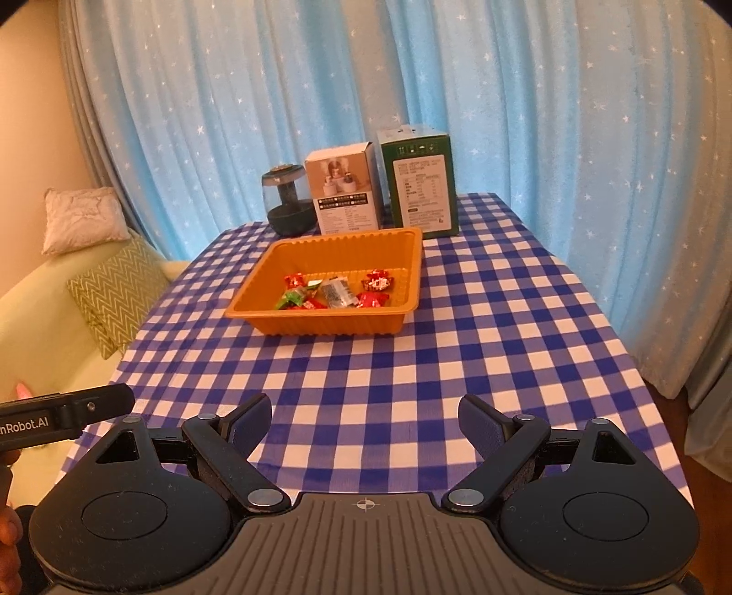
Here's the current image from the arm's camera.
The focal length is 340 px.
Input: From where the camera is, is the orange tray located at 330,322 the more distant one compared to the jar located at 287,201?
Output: no
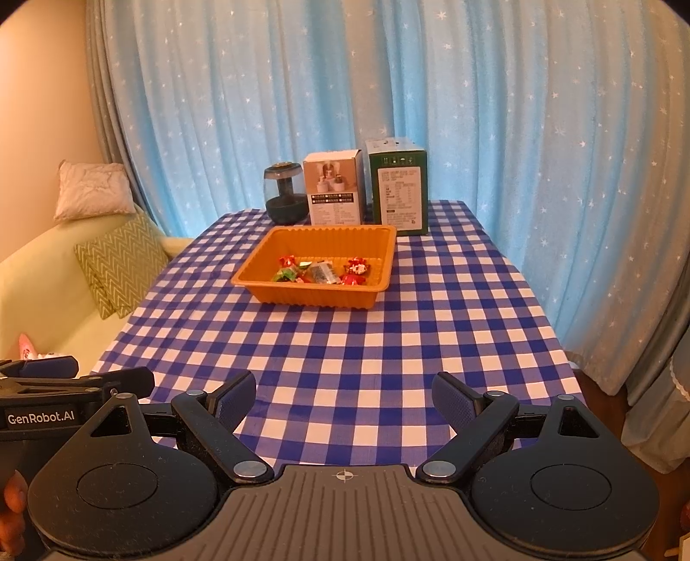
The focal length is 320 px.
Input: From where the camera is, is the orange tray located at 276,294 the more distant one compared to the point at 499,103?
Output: no
